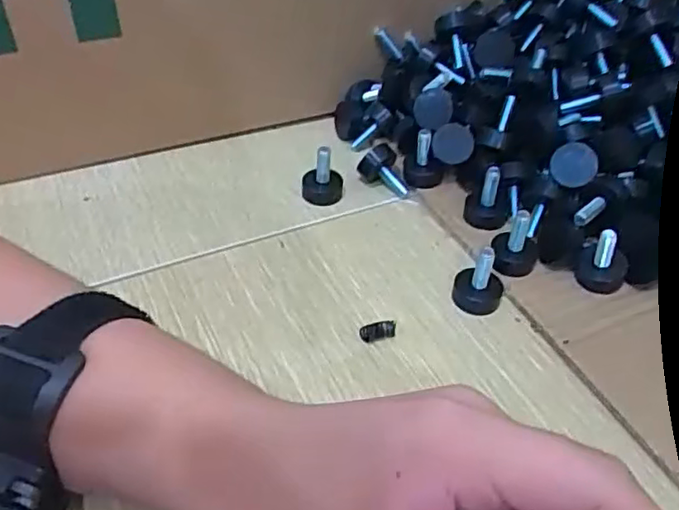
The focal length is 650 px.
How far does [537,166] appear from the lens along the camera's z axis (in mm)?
380

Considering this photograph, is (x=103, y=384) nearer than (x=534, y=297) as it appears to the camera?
Yes

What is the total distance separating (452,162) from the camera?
38.9 cm

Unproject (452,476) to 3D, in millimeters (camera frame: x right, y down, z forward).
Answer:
(28, 55, 161)

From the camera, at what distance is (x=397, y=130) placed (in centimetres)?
42.2

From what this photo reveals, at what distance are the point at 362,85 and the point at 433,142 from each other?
90 millimetres

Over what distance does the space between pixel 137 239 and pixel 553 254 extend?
0.23m

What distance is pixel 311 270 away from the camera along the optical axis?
0.35 meters

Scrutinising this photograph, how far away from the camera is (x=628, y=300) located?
1.098ft

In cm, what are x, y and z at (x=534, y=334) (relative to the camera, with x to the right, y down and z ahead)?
(9.6, 3.9, 31.9)

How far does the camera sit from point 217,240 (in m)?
0.36

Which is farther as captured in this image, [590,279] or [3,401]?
[590,279]

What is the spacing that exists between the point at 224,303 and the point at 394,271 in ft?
0.30

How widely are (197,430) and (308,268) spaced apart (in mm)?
164

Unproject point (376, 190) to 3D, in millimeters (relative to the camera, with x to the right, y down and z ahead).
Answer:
(23, -40, 401)

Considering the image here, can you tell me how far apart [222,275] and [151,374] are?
0.13 m

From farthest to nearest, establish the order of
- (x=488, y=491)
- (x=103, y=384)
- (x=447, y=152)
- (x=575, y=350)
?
(x=447, y=152) → (x=575, y=350) → (x=103, y=384) → (x=488, y=491)

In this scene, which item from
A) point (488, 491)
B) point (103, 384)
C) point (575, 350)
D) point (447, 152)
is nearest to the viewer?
point (488, 491)

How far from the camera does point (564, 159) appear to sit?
35.8cm

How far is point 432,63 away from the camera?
1.355 ft

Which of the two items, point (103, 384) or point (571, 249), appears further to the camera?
point (571, 249)

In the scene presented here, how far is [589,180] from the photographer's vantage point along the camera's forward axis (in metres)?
0.36

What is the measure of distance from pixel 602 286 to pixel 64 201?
1.018 ft
